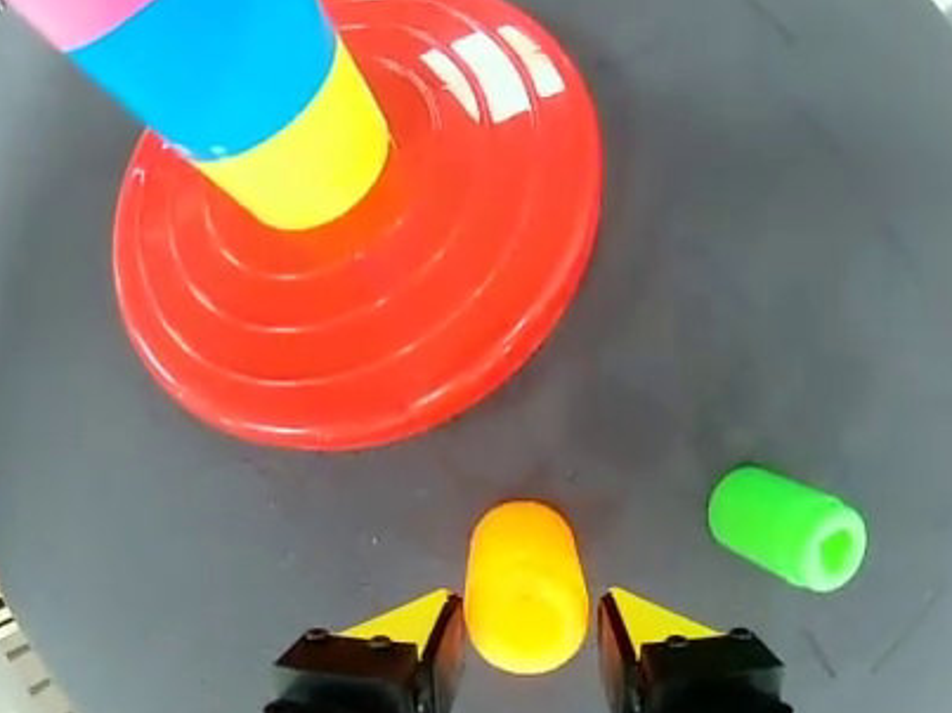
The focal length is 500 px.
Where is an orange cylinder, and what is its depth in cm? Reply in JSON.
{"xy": [530, 579], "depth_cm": 10.1}
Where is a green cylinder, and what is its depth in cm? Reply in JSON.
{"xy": [787, 525], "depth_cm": 11.4}
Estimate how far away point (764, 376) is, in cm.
15.7
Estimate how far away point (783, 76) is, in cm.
15.3
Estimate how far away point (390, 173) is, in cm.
12.2
